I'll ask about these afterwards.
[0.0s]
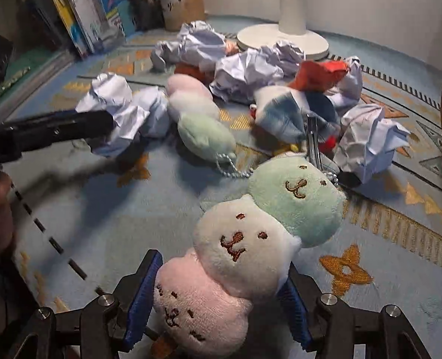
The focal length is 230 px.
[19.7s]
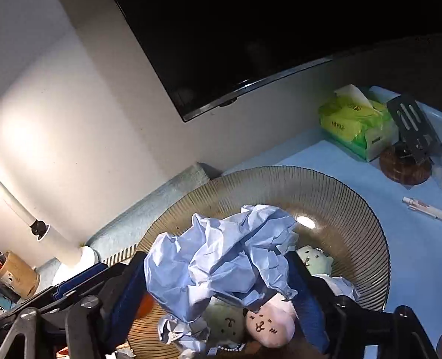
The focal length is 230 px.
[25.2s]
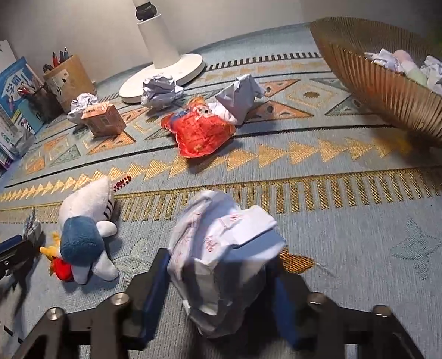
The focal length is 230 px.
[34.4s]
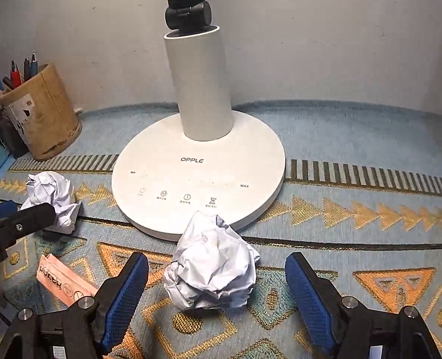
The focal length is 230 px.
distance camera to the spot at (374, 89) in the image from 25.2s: 13.1 centimeters.
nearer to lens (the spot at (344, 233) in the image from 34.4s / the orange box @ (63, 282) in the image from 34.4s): The orange box @ (63, 282) in the image from 34.4s.
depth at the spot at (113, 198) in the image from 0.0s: 19.7 centimeters.
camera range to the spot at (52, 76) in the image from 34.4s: 22.3 centimeters.
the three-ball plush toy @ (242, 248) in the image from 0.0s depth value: 9.6 centimeters.
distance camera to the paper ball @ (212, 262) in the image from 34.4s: 10.2 centimeters.
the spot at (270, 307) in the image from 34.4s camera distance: 12.8 centimeters.
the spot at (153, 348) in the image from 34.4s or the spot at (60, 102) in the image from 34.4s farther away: The spot at (60, 102) in the image from 34.4s.
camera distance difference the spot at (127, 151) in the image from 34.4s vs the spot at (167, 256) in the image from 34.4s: 6.1 centimeters.
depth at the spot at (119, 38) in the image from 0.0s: 42.5 centimeters.
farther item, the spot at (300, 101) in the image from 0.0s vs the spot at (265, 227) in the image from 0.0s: The spot at (300, 101) in the image from 0.0s.
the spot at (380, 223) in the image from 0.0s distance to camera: 15.7 centimeters.
